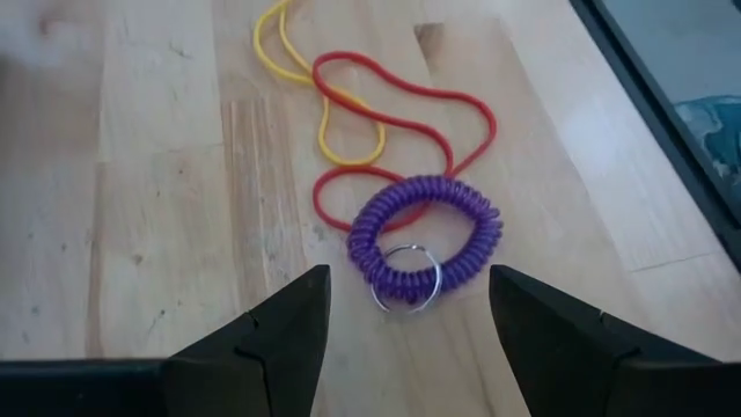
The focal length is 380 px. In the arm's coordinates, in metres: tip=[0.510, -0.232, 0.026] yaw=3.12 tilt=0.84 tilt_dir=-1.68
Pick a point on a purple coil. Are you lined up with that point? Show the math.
Purple coil: at (425, 236)
Going straight down, the gripper lands at: (399, 291)
Gap right in the picture ≈ 0.012 m
Gap up in the picture ≈ 0.023 m
Picture right, in the arm's axes = (cos(yaw), sin(yaw)) = (cos(3.12), sin(3.12)) = (-1.000, 0.022)
Picture up, in the arm's axes = (-sin(yaw), cos(yaw)) = (-0.022, -1.000)
Move = gap right * picture right + gap up * picture up = 0.012 * (-1.000, 0.022) + 0.023 * (-0.022, -1.000) = (-0.013, -0.023) m
New position = tip + move = (0.510, -0.232) + (-0.013, -0.023) = (0.497, -0.255) m
Distance to move = sqrt((-0.013)^2 + (-0.023)^2) = 0.026 m
Lined up (within 0.02 m)? 0.026 >= 0.02, so no
